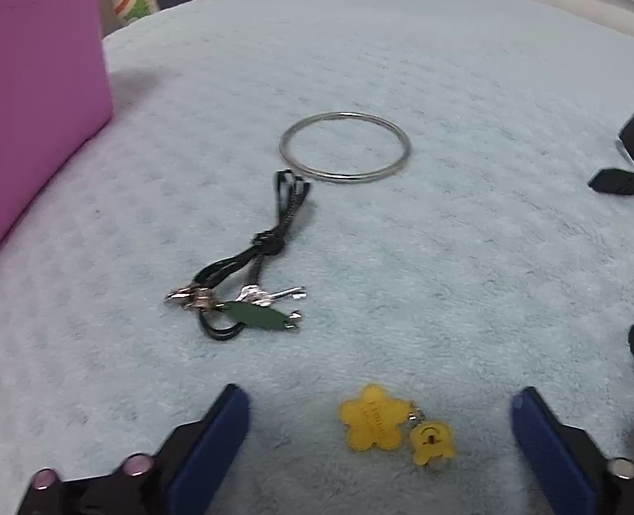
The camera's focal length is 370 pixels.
Give me the depth of pixel (248, 8).
[A] 24.7 cm
[B] 52.2 cm
[C] 5.6 cm
[D] 11.7 cm
[B]
how far away is pixel (388, 353) from the camera in this shot
[A] 7.1 cm
[B] 11.6 cm
[B]
From where this photo was taken, how far away is pixel (500, 177)?
[A] 27.8 cm
[B] 11.0 cm
[C] 44.2 cm
[D] 17.5 cm
[D]
